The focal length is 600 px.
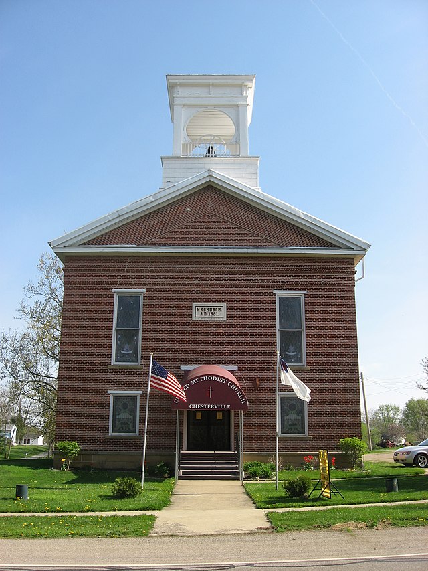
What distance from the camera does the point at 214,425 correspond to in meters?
21.8

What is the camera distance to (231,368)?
851 inches

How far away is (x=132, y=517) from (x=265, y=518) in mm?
2787

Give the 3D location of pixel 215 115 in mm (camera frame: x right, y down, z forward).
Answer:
(48, -8167, 28984)

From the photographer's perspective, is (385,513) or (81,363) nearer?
(385,513)

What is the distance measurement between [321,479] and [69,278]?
1215 cm

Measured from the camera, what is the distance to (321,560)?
354 inches

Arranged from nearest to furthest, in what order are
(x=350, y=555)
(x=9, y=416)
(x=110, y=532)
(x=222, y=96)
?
(x=350, y=555)
(x=110, y=532)
(x=222, y=96)
(x=9, y=416)

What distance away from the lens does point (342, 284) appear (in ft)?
74.2

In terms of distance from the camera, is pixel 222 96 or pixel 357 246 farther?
pixel 222 96

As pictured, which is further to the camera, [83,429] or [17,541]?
[83,429]

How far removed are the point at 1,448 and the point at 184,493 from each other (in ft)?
121

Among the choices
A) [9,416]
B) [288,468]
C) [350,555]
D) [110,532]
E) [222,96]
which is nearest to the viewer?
[350,555]

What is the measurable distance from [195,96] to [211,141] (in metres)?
2.15

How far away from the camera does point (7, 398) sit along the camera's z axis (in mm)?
46375

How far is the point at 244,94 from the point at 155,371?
15.3 m

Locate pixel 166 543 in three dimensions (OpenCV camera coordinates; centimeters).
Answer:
(-82, 450, 1054)

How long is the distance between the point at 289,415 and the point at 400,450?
20.3 feet

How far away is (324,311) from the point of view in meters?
22.4

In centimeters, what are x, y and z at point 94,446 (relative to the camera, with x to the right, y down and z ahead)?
(-419, 564, 2117)

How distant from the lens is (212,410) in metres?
21.8

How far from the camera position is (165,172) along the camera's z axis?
26750mm

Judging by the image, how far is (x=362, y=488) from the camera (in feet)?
53.1
